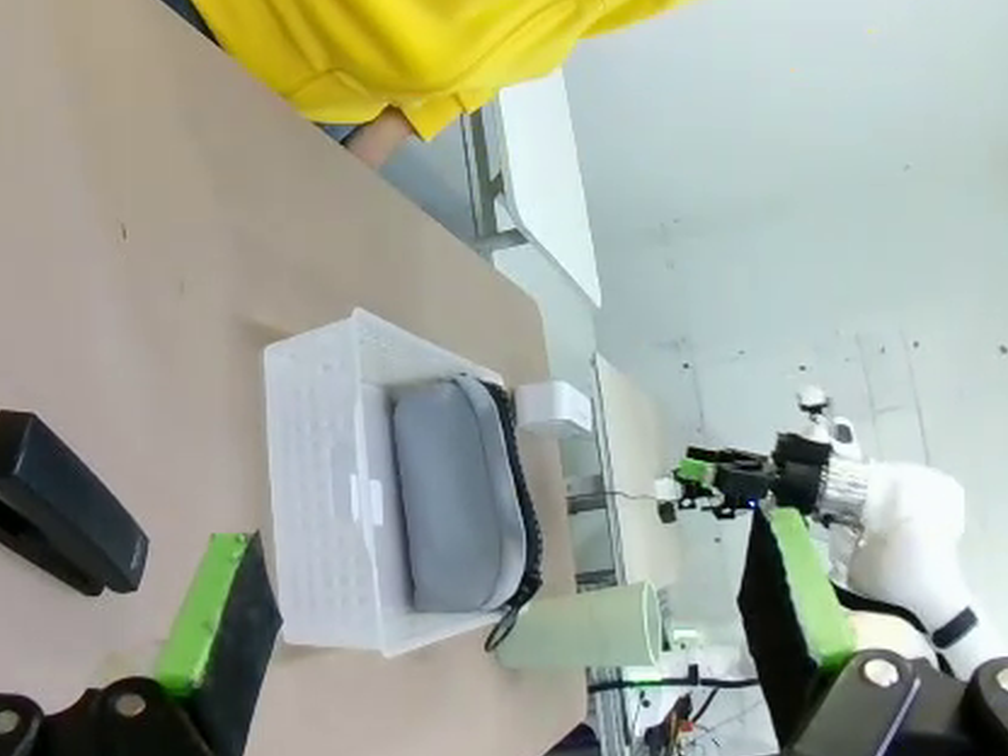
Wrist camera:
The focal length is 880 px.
If the image were mirrored left-to-right, which side would the stapler be on relative to the pouch, right or left?
right

After turning the printed photo 180 degrees, which side of the stapler is the pouch on, left or right?
left

For the part of the basket at x=313, y=480 to be deleted by the crop, which half of the frame should be trimmed off, right or left?
left

Moving sideways, through which edge could the basket at x=313, y=480 leave the frame only after the longer trip: left or right?
right

